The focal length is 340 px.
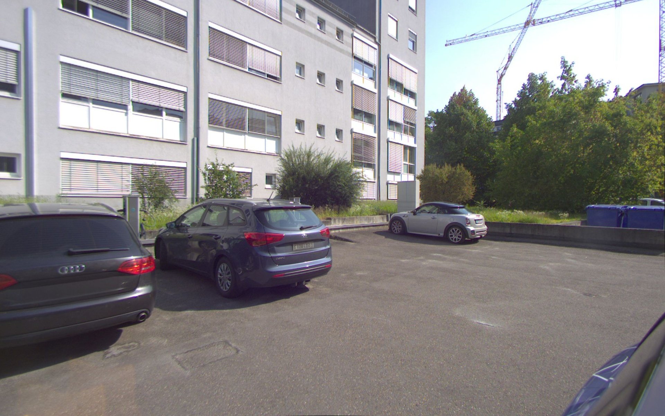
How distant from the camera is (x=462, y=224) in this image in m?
11.7

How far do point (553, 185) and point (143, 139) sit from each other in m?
20.7

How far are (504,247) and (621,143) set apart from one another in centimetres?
1293

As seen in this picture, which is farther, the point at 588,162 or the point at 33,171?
the point at 588,162

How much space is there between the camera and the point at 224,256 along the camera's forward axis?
17.4ft

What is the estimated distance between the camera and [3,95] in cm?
1036

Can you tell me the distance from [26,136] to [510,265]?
14.3m

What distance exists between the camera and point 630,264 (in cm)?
785

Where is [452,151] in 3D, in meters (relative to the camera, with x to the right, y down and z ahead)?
(12.91, -5.27, 35.81)

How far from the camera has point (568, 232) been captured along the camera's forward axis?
1154cm

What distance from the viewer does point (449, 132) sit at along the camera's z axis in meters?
37.1

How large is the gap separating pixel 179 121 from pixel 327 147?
895cm

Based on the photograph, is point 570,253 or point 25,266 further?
point 570,253

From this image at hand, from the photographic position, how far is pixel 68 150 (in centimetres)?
1155

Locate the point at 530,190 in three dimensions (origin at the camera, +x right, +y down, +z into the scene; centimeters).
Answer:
(1147, -73, 1949)

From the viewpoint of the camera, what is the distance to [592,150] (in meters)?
17.9

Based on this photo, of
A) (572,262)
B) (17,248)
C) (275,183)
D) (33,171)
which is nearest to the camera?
(17,248)

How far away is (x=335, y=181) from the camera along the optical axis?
13818mm

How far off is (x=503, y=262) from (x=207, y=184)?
473 inches

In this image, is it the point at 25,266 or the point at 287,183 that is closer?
the point at 25,266

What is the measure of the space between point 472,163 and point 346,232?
92.8 feet

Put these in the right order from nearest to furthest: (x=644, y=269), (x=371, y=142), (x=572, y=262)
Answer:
(x=644, y=269), (x=572, y=262), (x=371, y=142)

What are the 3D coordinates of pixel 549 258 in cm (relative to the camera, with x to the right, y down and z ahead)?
(564, 134, 877)
